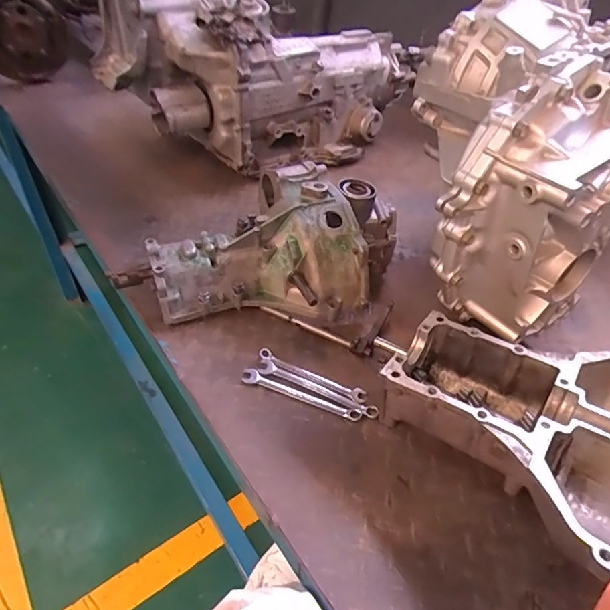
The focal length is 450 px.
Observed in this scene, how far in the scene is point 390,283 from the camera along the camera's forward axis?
2.572ft

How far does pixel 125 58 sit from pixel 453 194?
2.654 feet

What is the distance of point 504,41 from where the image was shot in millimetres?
552

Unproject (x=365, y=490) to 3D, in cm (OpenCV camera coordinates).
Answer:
(6.7, 20.5, 49.7)

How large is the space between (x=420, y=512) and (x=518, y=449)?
0.13 metres

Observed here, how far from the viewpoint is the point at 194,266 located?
64.2 centimetres

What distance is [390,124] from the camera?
1.17 meters

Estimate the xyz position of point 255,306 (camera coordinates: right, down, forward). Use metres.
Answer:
(-0.075, 0.003, 0.684)

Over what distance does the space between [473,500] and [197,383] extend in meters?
0.35

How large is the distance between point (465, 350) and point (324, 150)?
663 mm

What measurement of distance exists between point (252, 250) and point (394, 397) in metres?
0.30

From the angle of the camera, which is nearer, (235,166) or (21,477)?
(235,166)

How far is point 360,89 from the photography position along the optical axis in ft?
3.39

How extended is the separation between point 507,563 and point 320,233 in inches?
17.67

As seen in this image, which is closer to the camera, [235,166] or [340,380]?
[340,380]

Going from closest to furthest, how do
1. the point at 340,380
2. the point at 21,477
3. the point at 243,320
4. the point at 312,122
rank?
the point at 340,380 < the point at 243,320 < the point at 312,122 < the point at 21,477

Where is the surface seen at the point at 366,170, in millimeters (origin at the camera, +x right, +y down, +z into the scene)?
(148, -322, 1081)

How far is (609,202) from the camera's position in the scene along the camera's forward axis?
0.52 metres

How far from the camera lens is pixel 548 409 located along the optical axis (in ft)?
1.57

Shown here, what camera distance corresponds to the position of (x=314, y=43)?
0.94m

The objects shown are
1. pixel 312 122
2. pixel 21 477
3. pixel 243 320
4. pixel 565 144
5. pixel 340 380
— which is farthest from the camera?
pixel 21 477

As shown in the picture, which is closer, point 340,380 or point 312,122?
point 340,380

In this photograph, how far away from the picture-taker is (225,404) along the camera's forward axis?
22.05 inches
